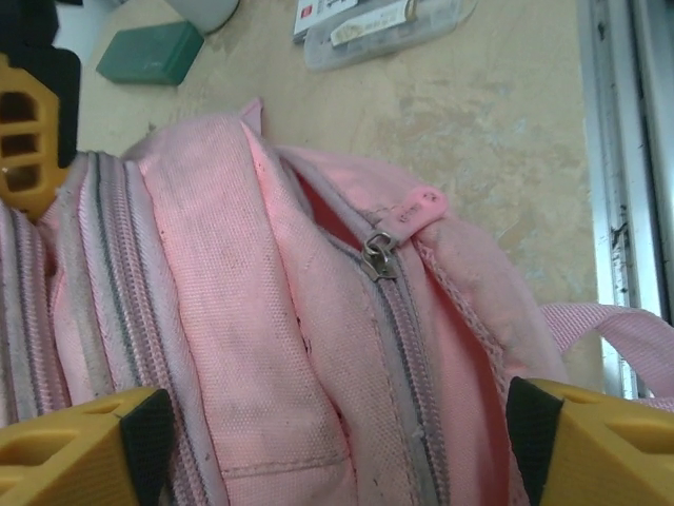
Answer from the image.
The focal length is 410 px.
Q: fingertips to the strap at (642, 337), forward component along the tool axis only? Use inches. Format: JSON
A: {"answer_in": 2.6}
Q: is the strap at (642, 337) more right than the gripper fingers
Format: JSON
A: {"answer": true}
